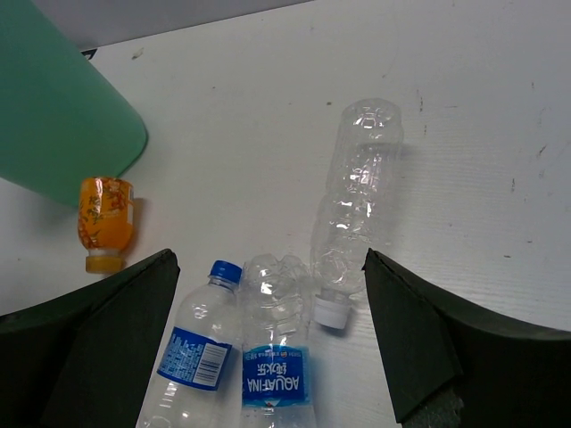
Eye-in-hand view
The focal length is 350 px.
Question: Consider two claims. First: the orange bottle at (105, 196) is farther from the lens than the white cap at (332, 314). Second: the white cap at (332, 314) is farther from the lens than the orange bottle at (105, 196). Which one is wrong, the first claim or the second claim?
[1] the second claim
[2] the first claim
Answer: 1

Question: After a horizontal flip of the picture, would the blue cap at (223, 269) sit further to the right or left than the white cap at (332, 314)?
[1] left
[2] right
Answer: 2

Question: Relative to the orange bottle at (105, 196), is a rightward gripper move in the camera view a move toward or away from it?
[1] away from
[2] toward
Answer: 1

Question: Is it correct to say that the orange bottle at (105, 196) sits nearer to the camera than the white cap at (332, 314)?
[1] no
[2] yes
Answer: 1

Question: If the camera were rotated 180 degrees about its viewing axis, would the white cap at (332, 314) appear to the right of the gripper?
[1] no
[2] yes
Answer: 1

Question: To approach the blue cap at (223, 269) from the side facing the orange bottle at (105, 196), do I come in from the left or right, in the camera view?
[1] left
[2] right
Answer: 1

